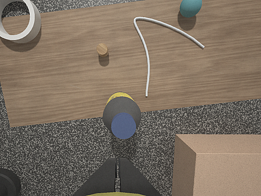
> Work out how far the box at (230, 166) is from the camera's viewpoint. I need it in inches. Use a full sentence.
The z-distance from the camera to the box at (230, 166) is 11 in.
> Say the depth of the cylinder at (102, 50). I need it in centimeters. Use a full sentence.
The distance from the camera to the cylinder at (102, 50) is 28 cm.
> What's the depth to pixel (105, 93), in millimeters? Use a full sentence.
Pixel (105, 93) appears at a camera distance of 317 mm.
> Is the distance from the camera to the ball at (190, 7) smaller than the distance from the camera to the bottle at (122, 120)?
no
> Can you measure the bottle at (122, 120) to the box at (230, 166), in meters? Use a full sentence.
Measured in 3D, the distance from the bottle at (122, 120) to the box at (230, 166) is 0.23 m.
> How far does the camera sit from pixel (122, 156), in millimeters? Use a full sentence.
Looking through the camera, pixel (122, 156) is about 341 mm away.
